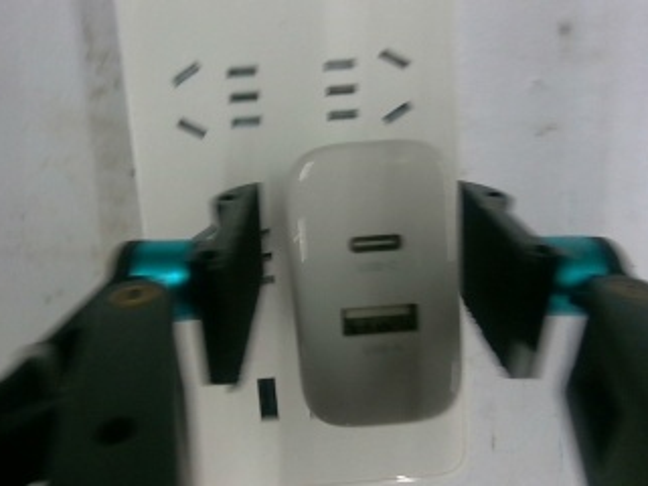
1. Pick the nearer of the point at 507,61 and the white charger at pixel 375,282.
The white charger at pixel 375,282 is nearer the lens.
